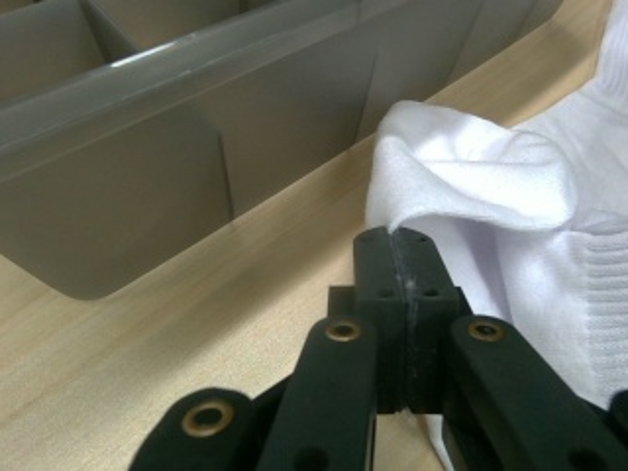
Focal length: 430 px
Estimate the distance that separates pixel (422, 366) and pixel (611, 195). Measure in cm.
14.9
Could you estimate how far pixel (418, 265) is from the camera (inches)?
3.5
